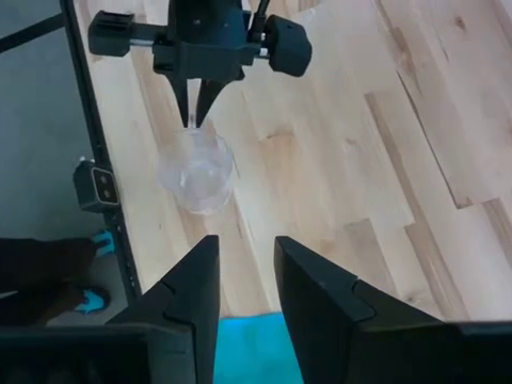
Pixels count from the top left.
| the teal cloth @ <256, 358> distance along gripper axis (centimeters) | 19.2 |
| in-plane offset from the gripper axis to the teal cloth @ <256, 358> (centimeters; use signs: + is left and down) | -2.7, 24.6 |
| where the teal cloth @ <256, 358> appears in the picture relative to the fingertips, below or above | below |
